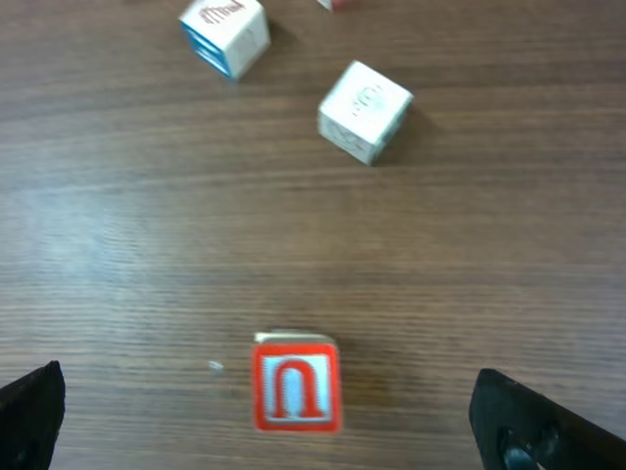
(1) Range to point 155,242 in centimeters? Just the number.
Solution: 22
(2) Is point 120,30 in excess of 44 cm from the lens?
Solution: no
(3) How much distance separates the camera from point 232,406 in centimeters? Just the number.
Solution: 21
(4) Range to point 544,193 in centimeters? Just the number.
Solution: 22
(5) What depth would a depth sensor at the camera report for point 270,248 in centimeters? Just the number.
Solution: 22
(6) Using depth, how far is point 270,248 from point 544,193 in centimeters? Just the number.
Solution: 14
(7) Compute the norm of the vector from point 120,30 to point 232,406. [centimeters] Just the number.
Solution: 23
